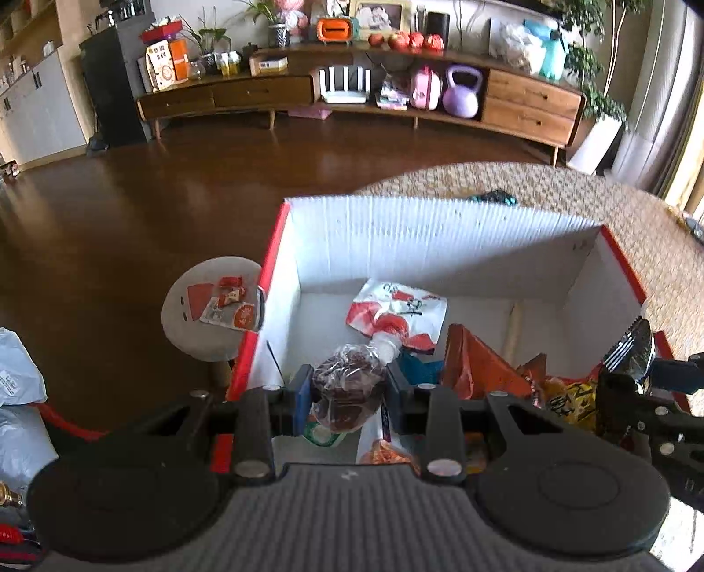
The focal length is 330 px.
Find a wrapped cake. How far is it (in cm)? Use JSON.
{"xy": [348, 394], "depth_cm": 13.1}
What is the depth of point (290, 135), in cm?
163.1
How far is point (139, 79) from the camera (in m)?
1.430
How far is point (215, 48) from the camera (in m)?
1.503
